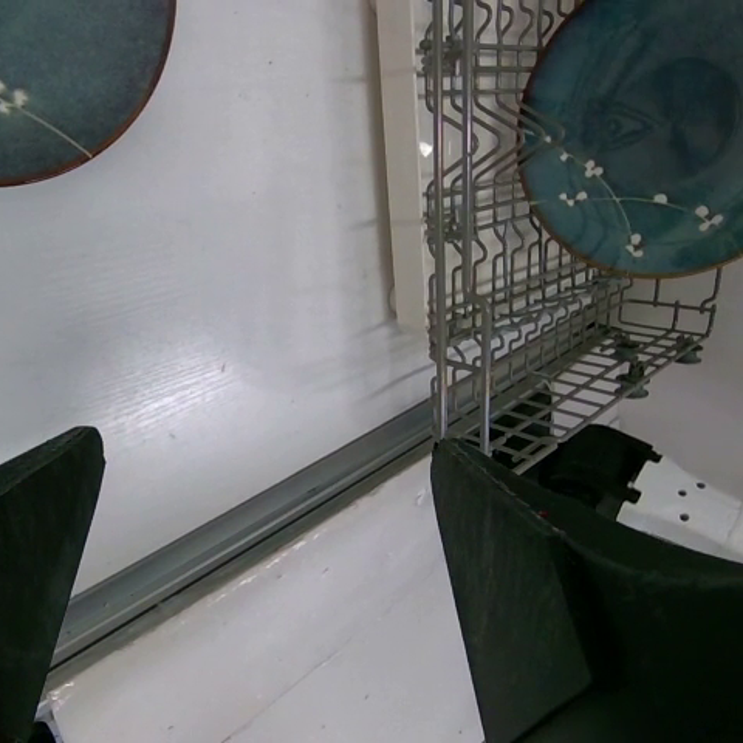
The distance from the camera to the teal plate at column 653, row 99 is 420 millimetres.
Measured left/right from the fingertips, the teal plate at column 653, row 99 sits 259 millimetres to the right.
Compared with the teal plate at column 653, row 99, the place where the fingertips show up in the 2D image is lower.
